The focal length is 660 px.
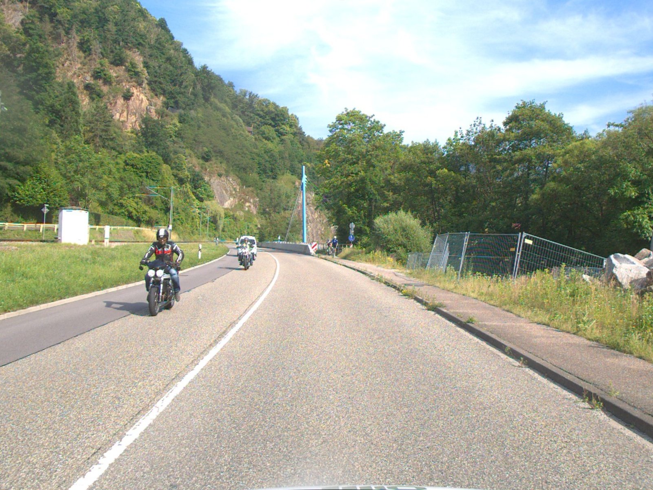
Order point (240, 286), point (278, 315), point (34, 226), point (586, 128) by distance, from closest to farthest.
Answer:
point (278, 315) < point (240, 286) < point (586, 128) < point (34, 226)

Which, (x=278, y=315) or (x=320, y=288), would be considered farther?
(x=320, y=288)

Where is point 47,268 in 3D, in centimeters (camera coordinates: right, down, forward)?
(-855, 69, 2037)

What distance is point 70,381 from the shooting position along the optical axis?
7189mm

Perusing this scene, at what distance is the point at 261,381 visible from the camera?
725 cm

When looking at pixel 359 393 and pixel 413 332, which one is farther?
pixel 413 332

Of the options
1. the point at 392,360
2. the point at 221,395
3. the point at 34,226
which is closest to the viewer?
the point at 221,395

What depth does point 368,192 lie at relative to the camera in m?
74.1

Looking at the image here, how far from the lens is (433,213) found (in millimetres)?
69654

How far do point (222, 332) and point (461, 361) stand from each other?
4.28m

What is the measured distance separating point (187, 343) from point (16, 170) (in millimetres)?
60999

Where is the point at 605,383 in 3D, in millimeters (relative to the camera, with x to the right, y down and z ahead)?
(2891, 1367, 6776)

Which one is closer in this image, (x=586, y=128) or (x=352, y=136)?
(x=586, y=128)

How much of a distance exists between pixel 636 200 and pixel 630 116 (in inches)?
188

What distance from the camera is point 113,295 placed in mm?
18022

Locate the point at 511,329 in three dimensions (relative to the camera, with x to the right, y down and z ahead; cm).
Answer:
(313, 136, 1107)

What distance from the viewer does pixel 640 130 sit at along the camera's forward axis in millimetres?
37188

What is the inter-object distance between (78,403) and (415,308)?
10.3 metres

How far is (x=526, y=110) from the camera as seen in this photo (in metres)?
51.9

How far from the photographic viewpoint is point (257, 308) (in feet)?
49.6

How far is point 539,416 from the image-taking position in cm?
584

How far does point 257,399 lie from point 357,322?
6267mm

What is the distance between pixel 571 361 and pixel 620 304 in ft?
17.7
